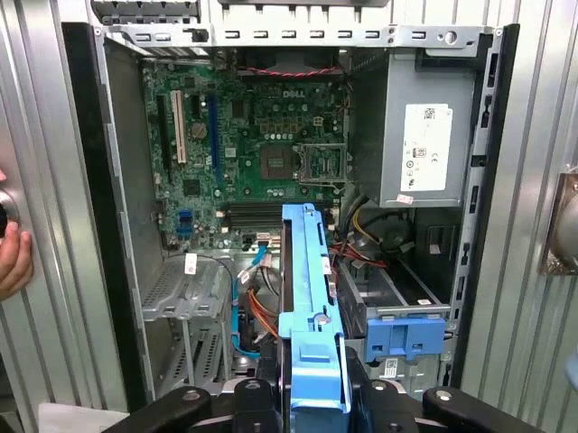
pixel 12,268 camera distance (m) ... 0.465
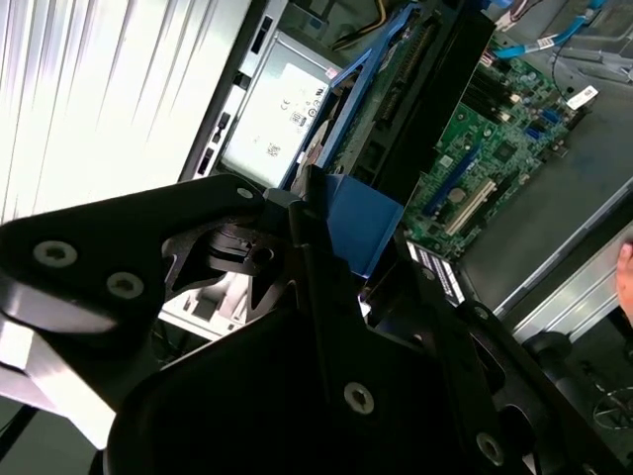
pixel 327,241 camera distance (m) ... 0.106
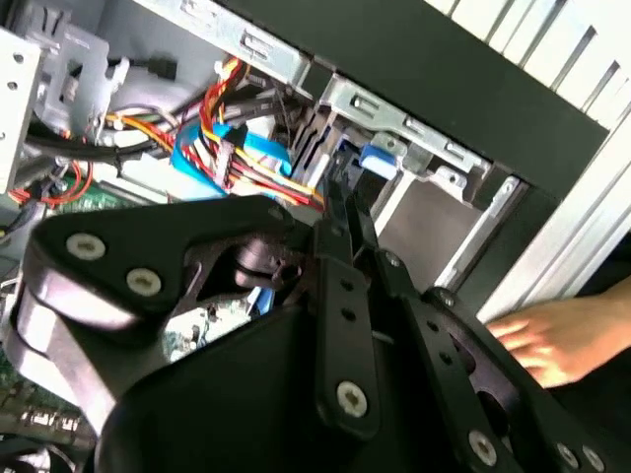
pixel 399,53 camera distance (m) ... 0.144
